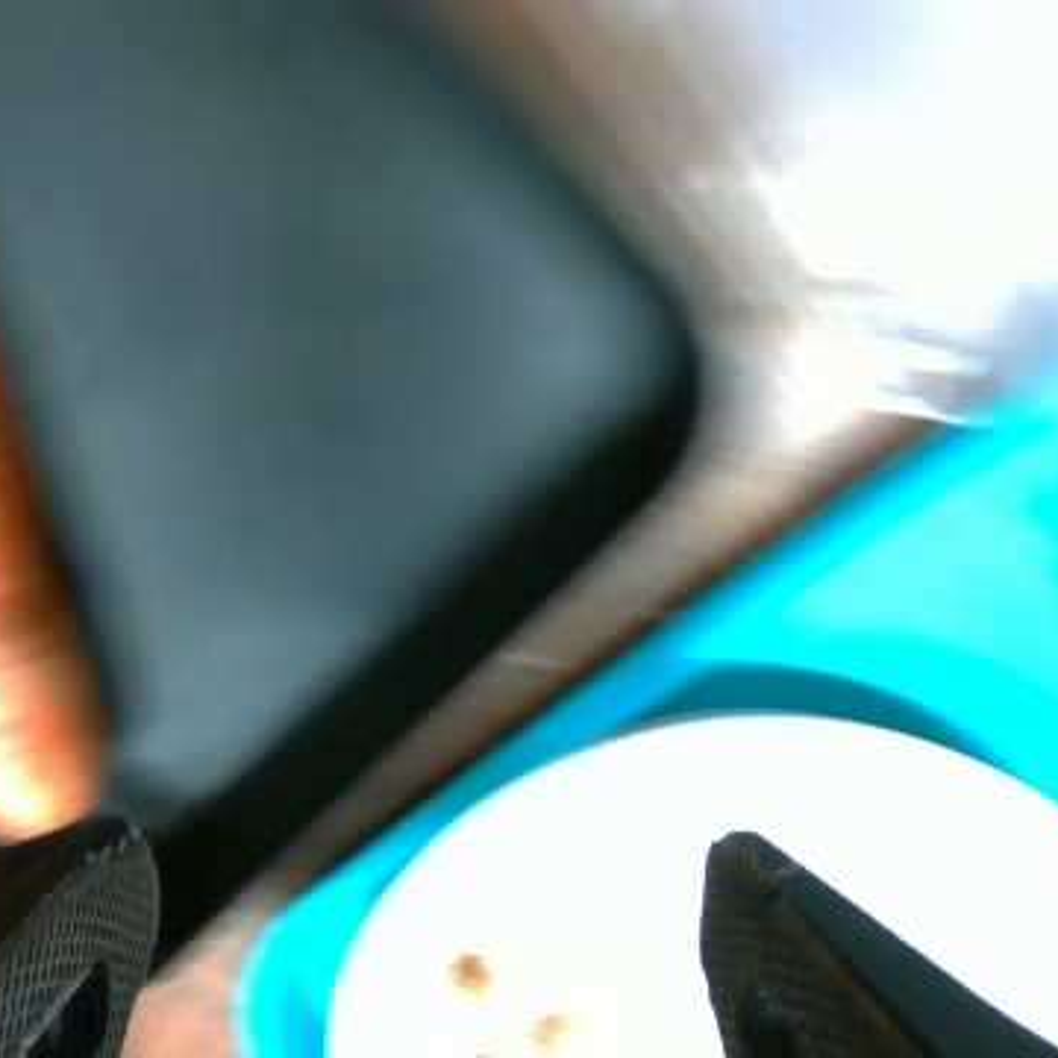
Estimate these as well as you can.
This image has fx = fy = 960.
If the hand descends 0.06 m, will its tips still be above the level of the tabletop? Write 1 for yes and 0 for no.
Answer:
1
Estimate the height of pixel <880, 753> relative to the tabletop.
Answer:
It's 0.020 m up.
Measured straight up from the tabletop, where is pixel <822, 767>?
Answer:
Its height is 0.017 m.
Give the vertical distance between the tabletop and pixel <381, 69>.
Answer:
It's 0.000 m up.
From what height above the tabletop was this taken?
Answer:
The camera is at 0.190 m.
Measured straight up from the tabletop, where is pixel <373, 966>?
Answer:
It's 0.017 m up.
